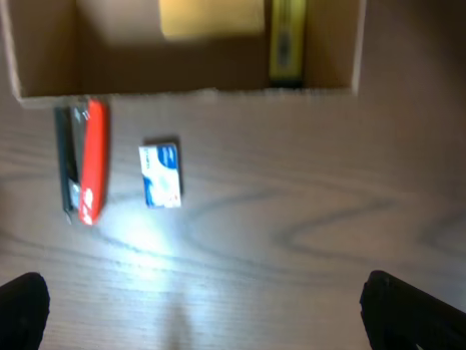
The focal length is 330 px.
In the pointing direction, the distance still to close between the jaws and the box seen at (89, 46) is 21.0 centimetres.
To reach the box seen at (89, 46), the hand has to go left.
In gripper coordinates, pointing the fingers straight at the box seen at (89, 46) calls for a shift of 9.2 centimetres left and 6.0 centimetres up.
